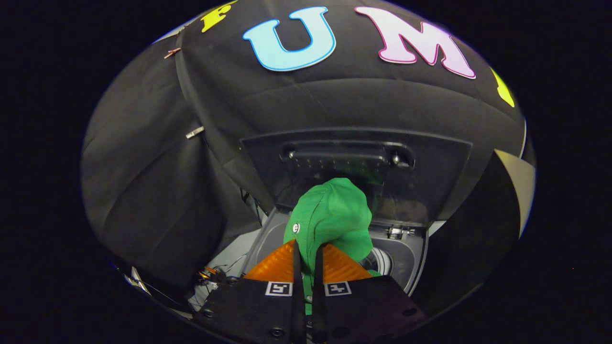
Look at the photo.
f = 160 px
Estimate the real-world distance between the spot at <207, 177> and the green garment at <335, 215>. 99.0 cm
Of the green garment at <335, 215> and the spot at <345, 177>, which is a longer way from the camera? The spot at <345, 177>
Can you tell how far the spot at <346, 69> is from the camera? 34.1 cm
